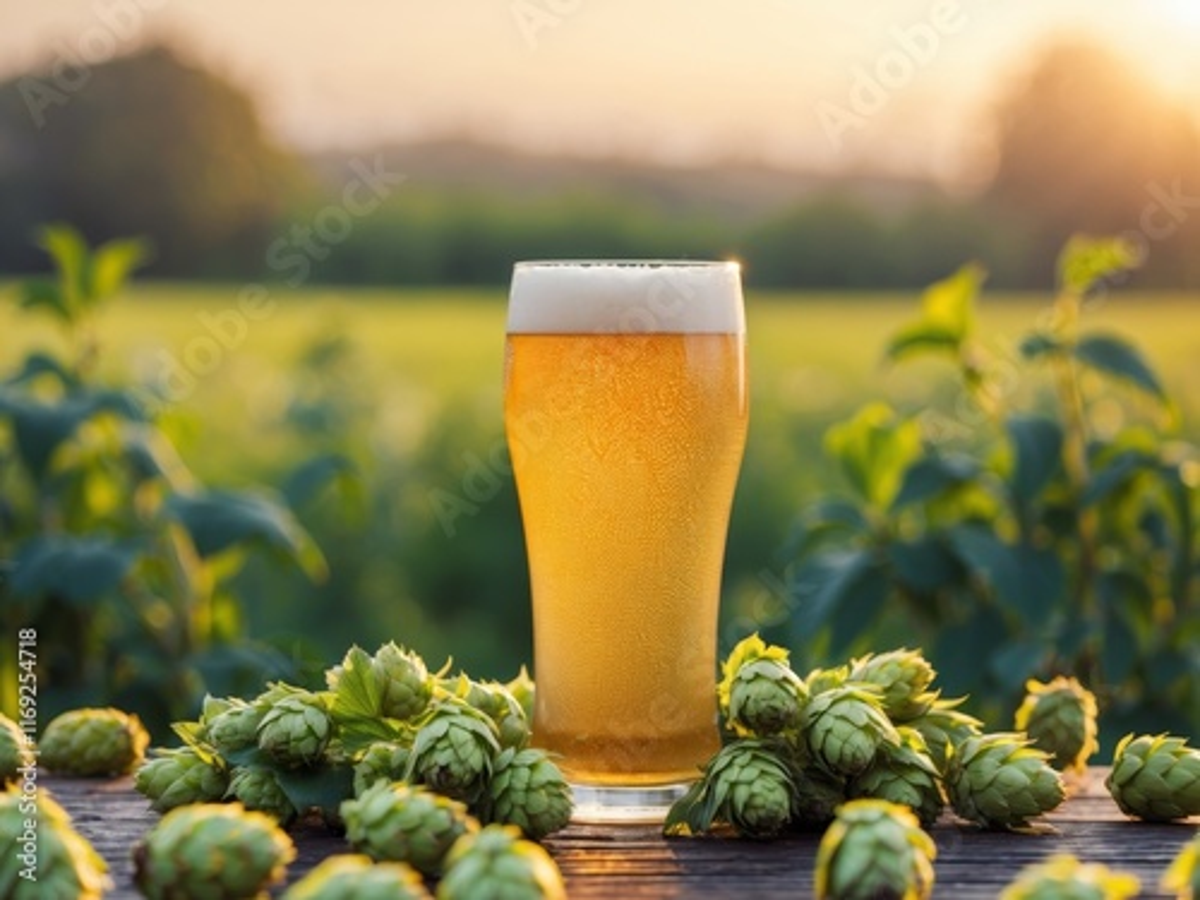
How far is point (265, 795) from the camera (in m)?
0.534
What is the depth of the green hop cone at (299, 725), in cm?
53.2
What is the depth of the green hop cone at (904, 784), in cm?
53.7
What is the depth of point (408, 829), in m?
0.469
